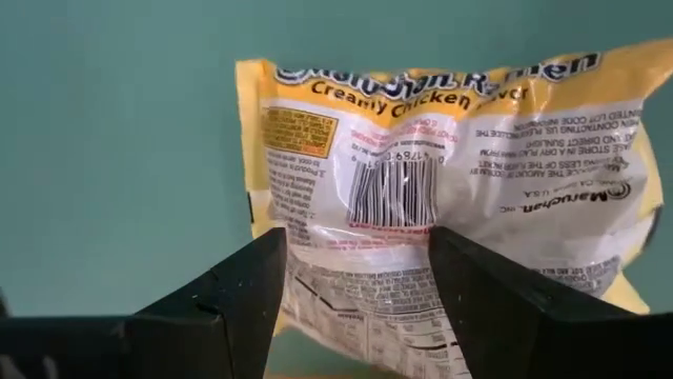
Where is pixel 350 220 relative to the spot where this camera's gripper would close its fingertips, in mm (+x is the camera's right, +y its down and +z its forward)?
(-5, -9, 2)

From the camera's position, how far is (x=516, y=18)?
0.379ft

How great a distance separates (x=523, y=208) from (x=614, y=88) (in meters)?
0.04

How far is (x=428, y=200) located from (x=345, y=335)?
5.7 cm

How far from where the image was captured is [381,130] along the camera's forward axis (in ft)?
0.36

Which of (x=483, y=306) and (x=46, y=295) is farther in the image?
(x=46, y=295)

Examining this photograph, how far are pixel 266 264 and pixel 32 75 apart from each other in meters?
0.22

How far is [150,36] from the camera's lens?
6.53 inches

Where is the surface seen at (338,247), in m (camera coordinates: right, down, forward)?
(0.001, 0.019, 0.113)

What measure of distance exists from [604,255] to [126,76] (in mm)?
215

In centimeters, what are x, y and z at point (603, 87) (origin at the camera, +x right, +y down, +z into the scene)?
(7.0, -2.6, 8.9)

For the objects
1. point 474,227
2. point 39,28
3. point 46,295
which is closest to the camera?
point 474,227

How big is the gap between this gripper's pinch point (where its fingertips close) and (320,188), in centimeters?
2.4

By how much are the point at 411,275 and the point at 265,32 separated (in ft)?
0.38

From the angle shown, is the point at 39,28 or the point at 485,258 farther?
the point at 39,28

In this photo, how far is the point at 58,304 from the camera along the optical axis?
0.870 ft

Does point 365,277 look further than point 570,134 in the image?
Yes

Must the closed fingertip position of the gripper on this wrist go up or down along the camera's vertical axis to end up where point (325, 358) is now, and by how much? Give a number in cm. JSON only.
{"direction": "down", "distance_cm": 7.3}

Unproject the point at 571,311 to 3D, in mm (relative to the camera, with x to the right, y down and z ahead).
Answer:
(42, 22, 61)

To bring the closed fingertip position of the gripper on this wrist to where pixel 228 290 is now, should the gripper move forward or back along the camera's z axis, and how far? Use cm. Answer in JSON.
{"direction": "back", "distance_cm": 4.3}

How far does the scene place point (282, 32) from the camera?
0.472 ft

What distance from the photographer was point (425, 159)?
10.5 centimetres

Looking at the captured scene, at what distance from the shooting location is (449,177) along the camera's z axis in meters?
0.10

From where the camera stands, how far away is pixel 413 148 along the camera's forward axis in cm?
10.5

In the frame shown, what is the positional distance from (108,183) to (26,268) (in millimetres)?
136

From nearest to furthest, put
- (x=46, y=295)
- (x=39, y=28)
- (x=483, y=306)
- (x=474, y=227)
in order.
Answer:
(x=483, y=306) < (x=474, y=227) < (x=39, y=28) < (x=46, y=295)

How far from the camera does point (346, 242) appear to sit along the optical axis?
113 mm
